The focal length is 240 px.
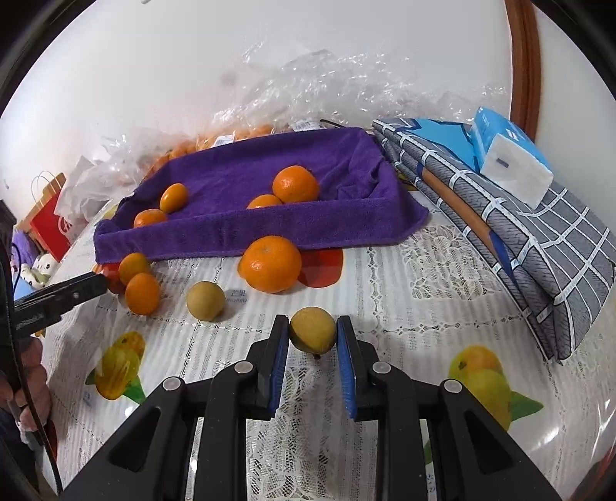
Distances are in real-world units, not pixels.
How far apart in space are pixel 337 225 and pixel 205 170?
0.275 meters

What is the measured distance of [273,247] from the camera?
15.3 cm

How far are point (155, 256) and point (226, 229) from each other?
0.093 meters

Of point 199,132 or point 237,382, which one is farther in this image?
point 199,132

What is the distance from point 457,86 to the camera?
32.4cm

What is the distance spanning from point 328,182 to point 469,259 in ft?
0.522

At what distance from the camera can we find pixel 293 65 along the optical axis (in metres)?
0.342

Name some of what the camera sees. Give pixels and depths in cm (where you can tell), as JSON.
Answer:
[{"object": "small yellow fruit", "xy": [313, 333], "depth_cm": 10.5}, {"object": "tissue pack", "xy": [508, 153]}]

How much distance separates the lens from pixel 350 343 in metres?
0.089

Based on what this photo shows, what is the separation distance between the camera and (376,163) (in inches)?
7.95

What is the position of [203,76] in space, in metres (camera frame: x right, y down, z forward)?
(-0.238, -0.405, 0.356)

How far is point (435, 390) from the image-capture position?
0.209ft

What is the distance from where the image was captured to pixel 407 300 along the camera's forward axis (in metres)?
0.145

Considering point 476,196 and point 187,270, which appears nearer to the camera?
point 476,196

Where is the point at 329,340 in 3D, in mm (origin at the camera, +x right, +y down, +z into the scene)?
(8, 36, 106)

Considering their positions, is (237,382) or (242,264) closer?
(237,382)

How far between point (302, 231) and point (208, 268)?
0.087 m

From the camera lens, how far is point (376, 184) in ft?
0.648
